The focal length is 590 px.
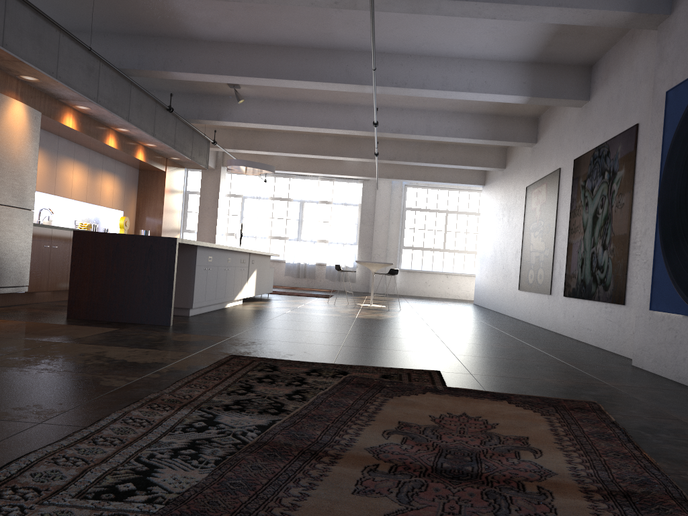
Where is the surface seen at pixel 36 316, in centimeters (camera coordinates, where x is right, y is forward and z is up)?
(-360, 644, -49)

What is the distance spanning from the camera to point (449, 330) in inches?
332

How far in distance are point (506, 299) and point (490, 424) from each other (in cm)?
1046

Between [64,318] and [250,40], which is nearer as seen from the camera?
[64,318]

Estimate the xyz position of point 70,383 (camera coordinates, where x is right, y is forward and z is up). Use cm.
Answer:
(-169, 336, -64)

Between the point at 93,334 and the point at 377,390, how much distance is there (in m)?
3.05

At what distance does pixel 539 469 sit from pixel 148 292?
515 centimetres

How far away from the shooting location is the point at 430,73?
28.6 feet

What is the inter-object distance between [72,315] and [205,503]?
5.43 m

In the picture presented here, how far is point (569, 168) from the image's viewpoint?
9393 mm

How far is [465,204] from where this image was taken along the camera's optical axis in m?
20.4

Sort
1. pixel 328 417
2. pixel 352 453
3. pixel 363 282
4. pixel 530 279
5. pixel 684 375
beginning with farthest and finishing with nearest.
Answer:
1. pixel 363 282
2. pixel 530 279
3. pixel 684 375
4. pixel 328 417
5. pixel 352 453

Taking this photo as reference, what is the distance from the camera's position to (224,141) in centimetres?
1460

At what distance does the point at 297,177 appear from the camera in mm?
20185

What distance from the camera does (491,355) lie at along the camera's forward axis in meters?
6.03

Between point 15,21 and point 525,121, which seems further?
point 525,121

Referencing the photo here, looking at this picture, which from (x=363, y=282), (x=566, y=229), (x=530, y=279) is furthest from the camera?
(x=363, y=282)

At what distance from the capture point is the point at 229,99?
11.7 meters

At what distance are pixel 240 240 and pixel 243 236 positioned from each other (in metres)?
2.40

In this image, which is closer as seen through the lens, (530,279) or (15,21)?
(15,21)

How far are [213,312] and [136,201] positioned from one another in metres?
4.81

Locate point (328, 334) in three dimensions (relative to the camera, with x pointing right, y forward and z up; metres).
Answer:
(-0.47, 6.79, -0.72)

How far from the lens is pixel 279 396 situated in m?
3.36
